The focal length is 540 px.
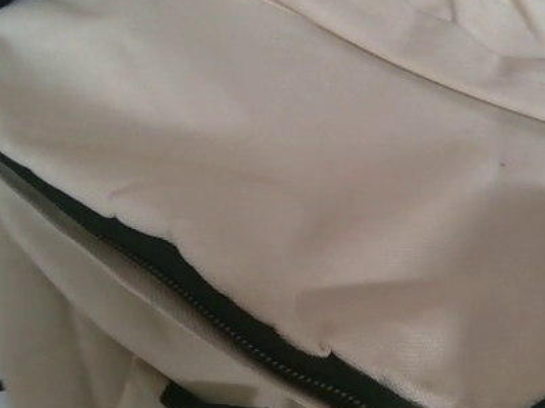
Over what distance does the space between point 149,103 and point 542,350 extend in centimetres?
17.7

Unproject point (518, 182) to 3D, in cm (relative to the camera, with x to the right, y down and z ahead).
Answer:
(10.5, -1.0, 21.9)

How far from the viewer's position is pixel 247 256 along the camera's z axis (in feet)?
0.627

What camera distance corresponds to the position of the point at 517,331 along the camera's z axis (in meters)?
0.181

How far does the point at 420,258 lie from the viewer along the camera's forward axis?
0.200 metres

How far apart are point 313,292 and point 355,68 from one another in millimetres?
107

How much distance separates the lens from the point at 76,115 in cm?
22.1

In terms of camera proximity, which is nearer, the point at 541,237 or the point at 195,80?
the point at 541,237

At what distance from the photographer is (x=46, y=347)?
0.667 ft

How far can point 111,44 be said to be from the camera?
0.775 ft

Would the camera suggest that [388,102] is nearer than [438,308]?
No

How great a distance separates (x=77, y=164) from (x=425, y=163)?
5.25 inches

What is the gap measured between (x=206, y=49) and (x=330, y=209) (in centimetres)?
9.0

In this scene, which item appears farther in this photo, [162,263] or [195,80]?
[195,80]

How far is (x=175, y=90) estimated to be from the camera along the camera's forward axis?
0.753 feet

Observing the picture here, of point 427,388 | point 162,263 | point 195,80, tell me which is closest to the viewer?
point 427,388

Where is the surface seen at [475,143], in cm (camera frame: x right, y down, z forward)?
(8.7, -2.7, 22.6)

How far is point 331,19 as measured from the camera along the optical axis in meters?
0.246

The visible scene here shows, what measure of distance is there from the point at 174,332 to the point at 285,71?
0.119 meters

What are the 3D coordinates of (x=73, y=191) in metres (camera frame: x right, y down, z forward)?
(-0.067, -0.004, 0.193)

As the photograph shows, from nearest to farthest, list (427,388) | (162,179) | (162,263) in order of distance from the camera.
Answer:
(427,388)
(162,263)
(162,179)

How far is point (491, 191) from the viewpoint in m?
0.216
